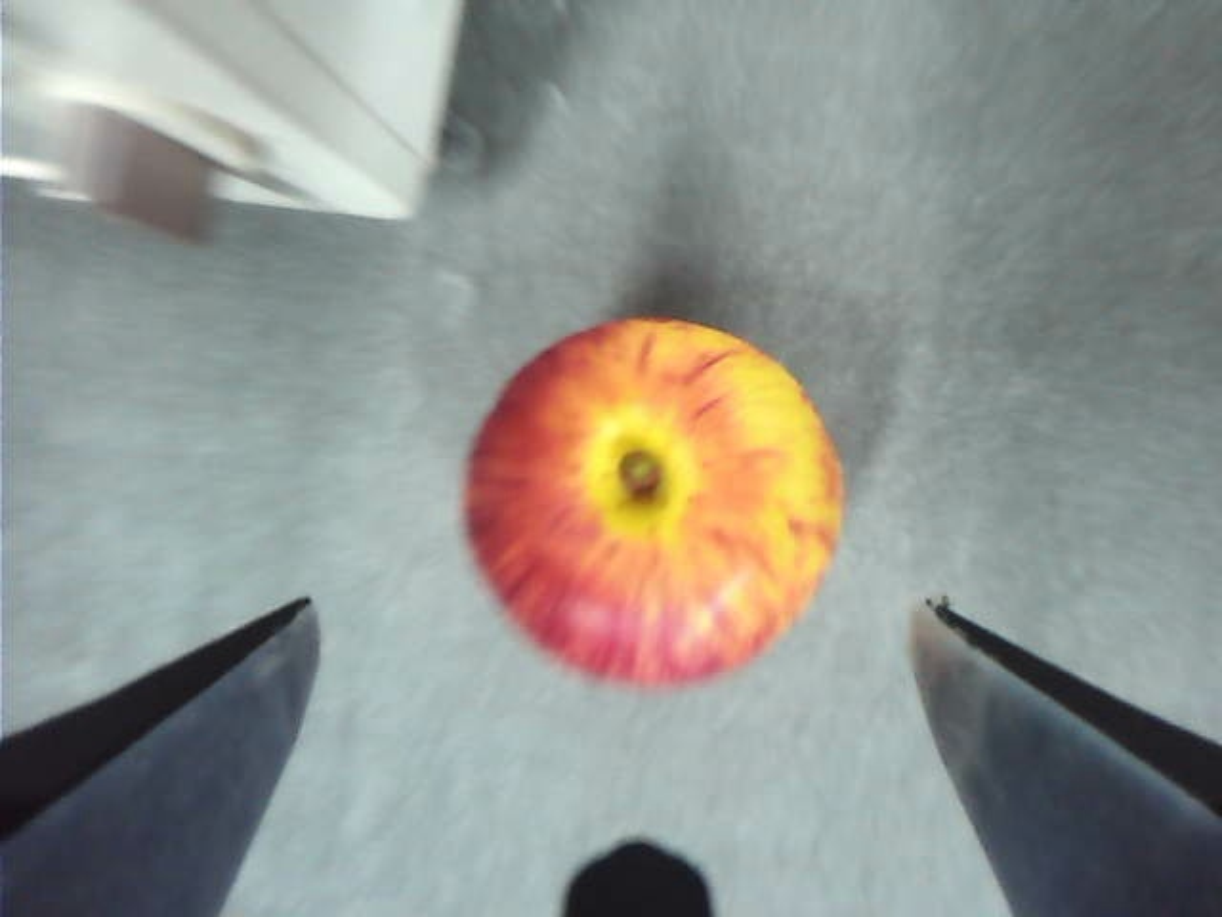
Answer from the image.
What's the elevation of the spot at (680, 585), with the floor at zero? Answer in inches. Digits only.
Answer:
2.5
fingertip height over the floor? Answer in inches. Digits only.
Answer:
3.2
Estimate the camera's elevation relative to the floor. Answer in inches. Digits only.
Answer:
8.5
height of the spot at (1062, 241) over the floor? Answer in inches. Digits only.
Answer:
0.0
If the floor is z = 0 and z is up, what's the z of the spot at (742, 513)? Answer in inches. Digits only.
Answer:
2.4
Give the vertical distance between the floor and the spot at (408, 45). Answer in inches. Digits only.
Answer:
2.2
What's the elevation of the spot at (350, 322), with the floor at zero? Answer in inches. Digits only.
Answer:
0.0
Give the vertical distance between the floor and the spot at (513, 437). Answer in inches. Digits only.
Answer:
2.3
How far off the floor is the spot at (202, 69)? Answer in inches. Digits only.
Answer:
4.1
